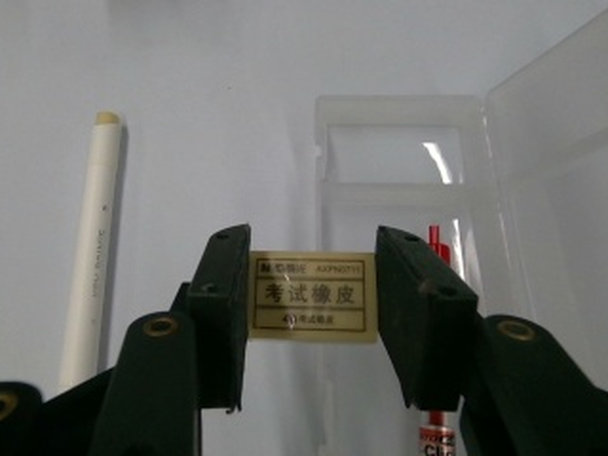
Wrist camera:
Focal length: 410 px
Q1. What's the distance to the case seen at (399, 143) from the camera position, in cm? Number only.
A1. 19.6

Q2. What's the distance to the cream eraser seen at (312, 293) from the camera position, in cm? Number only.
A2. 8.6

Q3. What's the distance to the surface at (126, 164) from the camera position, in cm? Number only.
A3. 18.7

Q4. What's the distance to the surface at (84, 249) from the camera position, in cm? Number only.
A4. 16.1

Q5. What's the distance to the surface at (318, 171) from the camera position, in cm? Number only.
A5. 19.0

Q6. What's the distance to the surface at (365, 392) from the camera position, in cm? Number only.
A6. 15.8

